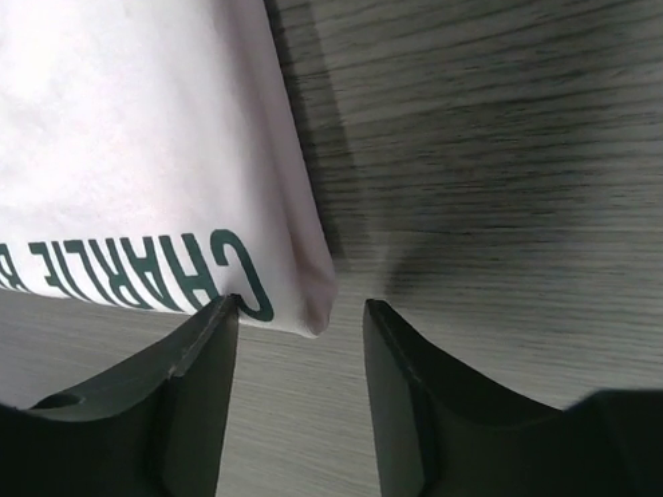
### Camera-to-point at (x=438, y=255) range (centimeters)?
That's 13.8 centimetres.

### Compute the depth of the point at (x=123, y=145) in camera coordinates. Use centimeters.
It's roughly 13.8 centimetres from the lens.

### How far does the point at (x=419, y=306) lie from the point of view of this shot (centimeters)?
15.1 centimetres, roughly.

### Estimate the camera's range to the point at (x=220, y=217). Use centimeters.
Close to 13.4 centimetres.

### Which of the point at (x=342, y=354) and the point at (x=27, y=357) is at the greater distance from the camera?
The point at (x=27, y=357) sits farther back.

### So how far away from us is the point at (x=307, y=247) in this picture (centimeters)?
That's 14.0 centimetres.

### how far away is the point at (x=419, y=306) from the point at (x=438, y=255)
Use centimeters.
approx 2.0 centimetres

